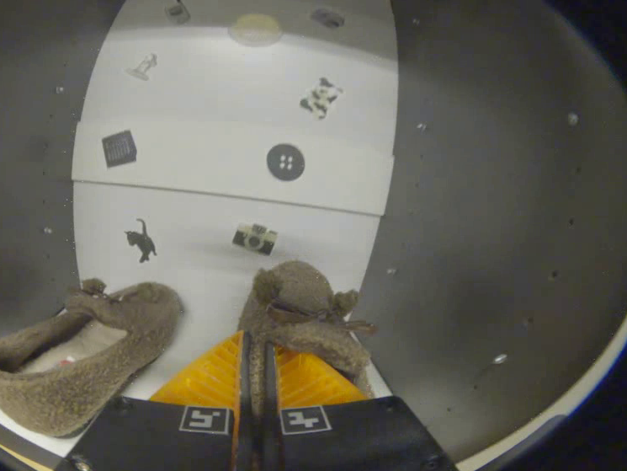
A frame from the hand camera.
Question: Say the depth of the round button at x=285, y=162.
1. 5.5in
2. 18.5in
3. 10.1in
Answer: 3

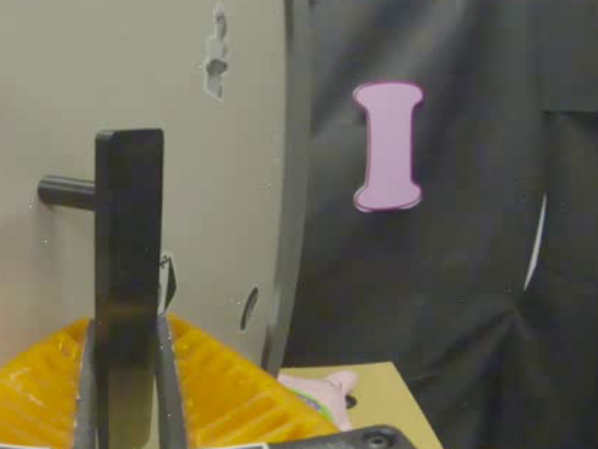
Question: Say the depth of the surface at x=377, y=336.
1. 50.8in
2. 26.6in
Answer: 1

